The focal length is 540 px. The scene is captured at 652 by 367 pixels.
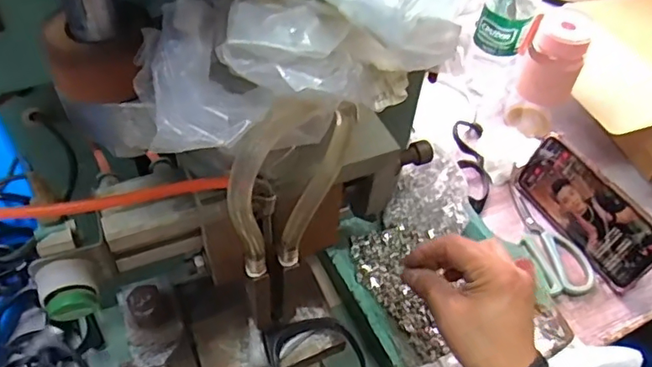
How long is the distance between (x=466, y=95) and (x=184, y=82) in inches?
25.92

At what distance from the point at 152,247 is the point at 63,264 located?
0.124 feet

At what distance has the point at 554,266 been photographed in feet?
1.840

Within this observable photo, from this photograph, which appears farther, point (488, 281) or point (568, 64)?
point (568, 64)

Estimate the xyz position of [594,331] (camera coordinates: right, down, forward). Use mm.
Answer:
(258, 142, 519)

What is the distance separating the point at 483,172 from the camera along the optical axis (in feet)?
2.111

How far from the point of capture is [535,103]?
67.8cm

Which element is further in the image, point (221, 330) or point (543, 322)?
point (543, 322)

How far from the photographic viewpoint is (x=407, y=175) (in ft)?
1.721

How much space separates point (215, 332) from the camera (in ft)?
0.997

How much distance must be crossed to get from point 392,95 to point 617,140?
62.3 centimetres

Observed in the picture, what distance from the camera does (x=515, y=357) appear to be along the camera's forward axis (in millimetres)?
338

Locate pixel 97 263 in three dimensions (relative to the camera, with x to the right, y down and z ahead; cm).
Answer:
(-9.6, 3.4, 22.9)

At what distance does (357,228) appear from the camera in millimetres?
501

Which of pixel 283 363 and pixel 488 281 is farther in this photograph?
pixel 488 281

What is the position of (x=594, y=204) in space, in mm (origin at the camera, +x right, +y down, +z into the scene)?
(277, 22, 557)

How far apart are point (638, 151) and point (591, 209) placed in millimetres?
149

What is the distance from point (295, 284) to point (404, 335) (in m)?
0.152

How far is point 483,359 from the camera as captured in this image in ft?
1.113

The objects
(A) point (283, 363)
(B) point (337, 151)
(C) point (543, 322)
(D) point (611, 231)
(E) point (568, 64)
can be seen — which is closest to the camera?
(B) point (337, 151)

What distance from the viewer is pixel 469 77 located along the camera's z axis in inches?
29.98

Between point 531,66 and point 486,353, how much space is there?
414 millimetres

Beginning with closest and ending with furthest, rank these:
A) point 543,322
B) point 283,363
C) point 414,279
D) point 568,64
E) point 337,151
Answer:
point 337,151
point 283,363
point 414,279
point 543,322
point 568,64
